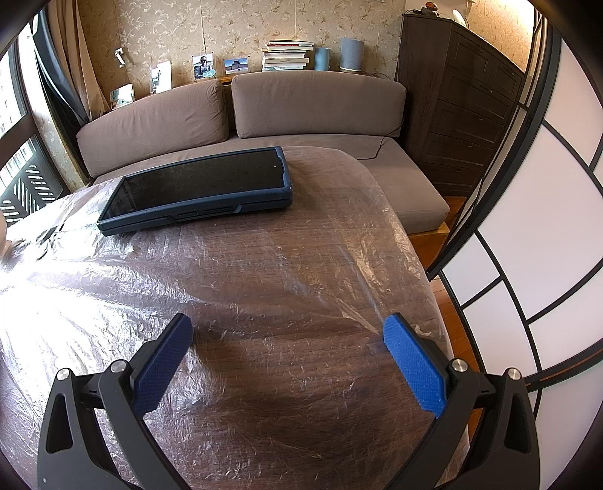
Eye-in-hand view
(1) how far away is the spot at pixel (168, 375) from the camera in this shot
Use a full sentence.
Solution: Looking through the camera, the spot at pixel (168, 375) is about 0.076 m away.
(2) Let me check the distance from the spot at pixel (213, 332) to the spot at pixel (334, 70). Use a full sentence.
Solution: A straight line from the spot at pixel (213, 332) to the spot at pixel (334, 70) would be 1.467 m long.
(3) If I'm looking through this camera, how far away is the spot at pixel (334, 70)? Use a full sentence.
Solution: The spot at pixel (334, 70) appears at a camera distance of 1.023 m.
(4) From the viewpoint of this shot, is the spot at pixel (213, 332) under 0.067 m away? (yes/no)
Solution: No.
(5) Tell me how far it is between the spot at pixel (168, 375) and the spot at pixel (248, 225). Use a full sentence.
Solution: The spot at pixel (168, 375) and the spot at pixel (248, 225) are 0.102 m apart.
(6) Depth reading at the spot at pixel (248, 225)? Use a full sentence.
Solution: Measured from the camera, the spot at pixel (248, 225) is 0.148 m away.
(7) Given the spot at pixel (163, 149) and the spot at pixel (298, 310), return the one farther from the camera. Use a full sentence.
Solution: Looking at the spot at pixel (163, 149) and the spot at pixel (298, 310), the one further back is the spot at pixel (163, 149).
